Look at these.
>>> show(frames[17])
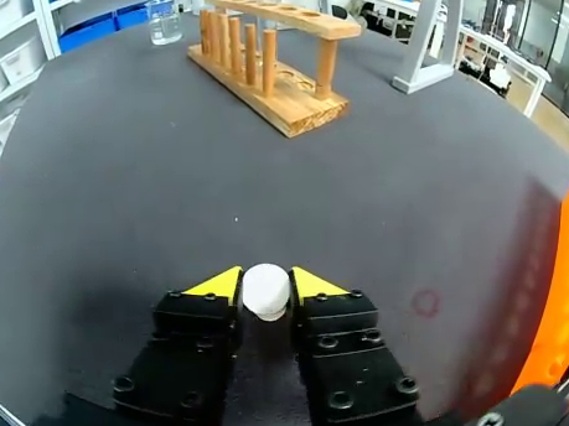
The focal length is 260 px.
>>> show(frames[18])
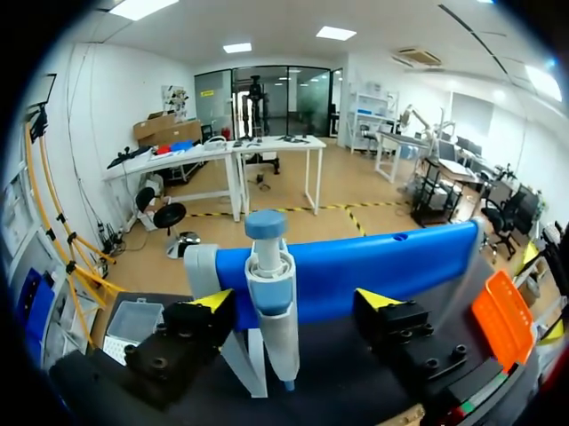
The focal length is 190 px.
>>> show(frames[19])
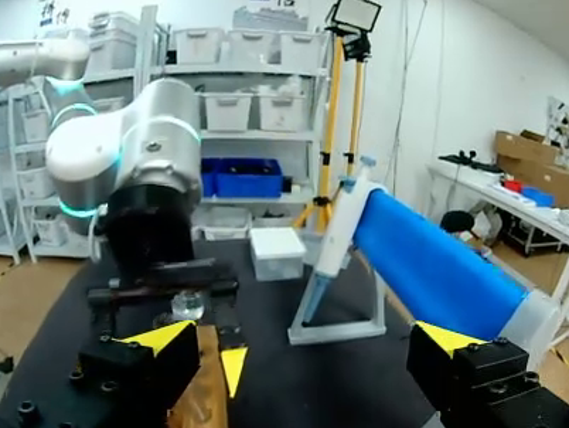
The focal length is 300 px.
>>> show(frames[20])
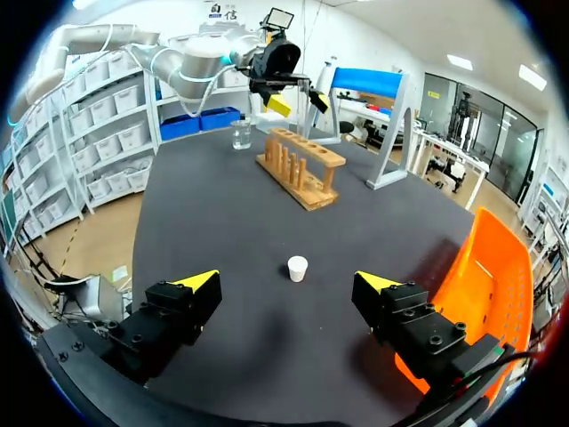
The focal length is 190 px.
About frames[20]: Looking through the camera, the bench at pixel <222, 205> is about 320 mm away.
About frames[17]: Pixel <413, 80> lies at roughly 251 mm from the camera.
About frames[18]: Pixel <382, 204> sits 2200 mm from the camera.
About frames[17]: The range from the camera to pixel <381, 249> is 144 mm.
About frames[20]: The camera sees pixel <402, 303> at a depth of 57 mm.
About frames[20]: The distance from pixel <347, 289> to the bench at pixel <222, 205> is 245 mm.
